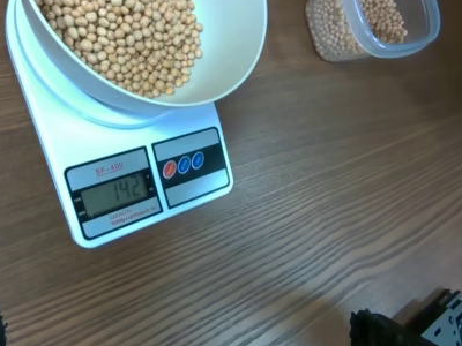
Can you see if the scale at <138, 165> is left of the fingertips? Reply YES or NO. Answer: YES
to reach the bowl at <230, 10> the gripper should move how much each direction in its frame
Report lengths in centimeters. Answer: right by 3.3 centimetres / up by 7.4 centimetres / forward by 24.8 centimetres
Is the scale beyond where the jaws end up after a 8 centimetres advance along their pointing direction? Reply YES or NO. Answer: YES
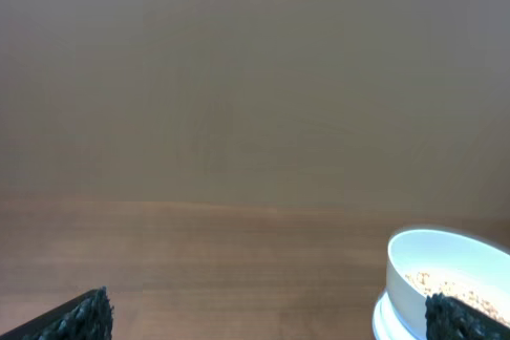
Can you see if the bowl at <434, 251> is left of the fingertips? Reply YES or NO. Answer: NO
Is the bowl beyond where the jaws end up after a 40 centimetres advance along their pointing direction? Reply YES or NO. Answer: NO
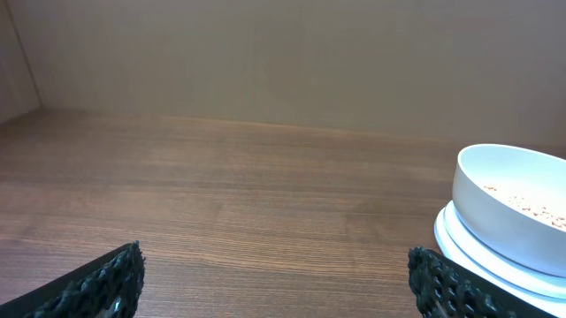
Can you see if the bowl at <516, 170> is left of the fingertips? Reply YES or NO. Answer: NO
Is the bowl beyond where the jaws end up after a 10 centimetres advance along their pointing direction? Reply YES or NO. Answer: YES
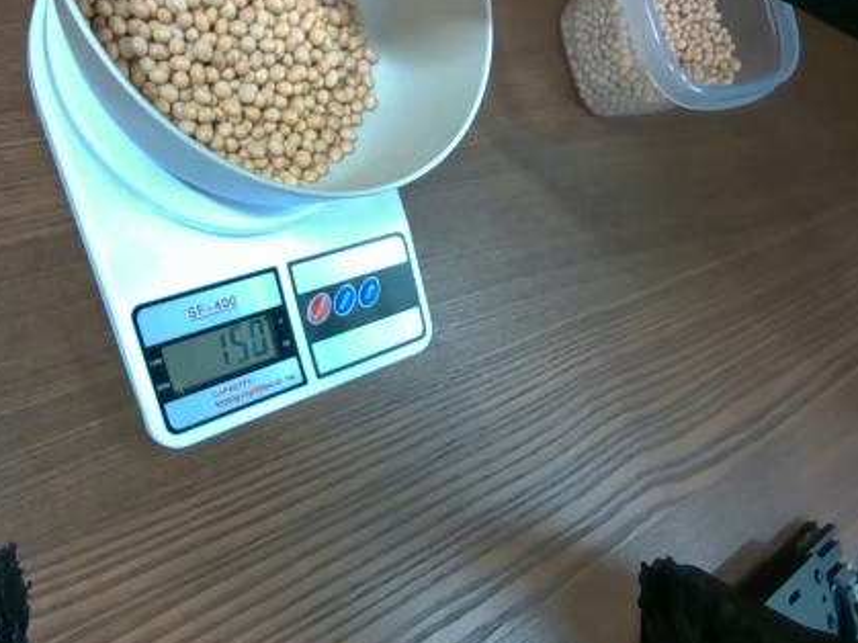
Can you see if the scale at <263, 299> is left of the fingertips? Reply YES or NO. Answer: YES
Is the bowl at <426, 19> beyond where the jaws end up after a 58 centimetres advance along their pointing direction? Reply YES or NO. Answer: NO
